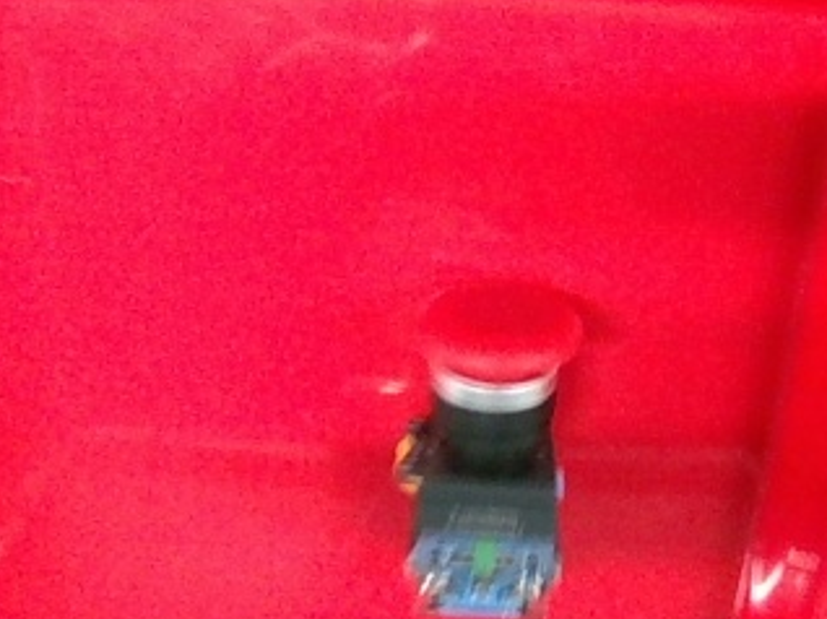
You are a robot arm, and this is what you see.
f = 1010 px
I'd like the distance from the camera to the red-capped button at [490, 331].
243 millimeters
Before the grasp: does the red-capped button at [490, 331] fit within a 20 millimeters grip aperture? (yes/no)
no
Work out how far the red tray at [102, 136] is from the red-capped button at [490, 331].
100 millimeters
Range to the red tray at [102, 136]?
229 millimeters
